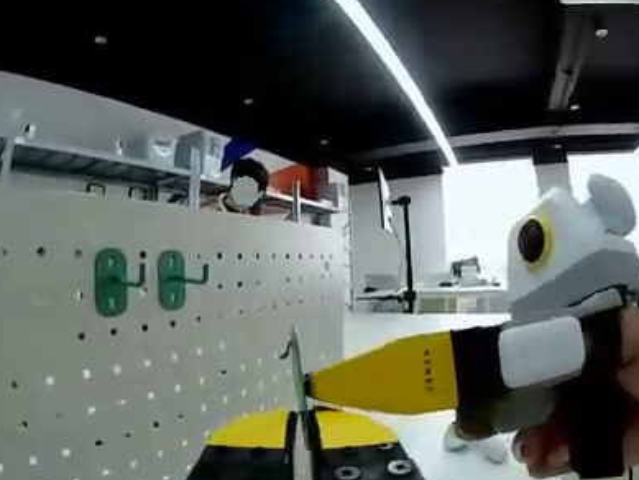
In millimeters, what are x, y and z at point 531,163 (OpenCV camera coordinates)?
(3533, -1272, 4904)

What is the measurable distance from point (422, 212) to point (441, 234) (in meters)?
0.453

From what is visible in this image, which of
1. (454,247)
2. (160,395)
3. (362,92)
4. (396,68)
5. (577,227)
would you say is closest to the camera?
(577,227)

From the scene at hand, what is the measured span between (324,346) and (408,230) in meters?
1.927

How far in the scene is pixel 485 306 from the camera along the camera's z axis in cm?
333.8

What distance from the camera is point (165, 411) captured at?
22.2 cm

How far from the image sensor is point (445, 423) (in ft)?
1.924

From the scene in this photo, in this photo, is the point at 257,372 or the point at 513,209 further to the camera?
the point at 513,209

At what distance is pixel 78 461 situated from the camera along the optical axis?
15.1cm

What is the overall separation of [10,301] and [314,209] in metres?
4.339

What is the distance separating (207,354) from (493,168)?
5.849 metres

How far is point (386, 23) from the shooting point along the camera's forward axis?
249.6 cm

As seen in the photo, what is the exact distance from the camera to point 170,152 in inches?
99.37

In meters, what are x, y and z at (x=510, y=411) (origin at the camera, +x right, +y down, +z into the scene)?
(0.069, 0.060, 0.099)

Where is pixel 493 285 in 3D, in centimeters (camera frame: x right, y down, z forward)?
(184.8, 46.5, 333.2)

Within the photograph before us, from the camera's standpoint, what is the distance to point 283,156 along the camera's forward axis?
189.20 inches

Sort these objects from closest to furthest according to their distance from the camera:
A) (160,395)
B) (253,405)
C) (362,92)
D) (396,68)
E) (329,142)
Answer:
(160,395) → (253,405) → (396,68) → (362,92) → (329,142)

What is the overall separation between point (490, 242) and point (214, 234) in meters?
5.450

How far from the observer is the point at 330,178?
4969 mm

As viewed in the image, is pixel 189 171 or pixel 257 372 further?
pixel 189 171

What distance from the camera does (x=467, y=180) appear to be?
207.83 inches

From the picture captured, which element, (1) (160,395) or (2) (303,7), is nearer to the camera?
(1) (160,395)

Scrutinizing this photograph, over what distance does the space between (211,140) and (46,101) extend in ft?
5.062
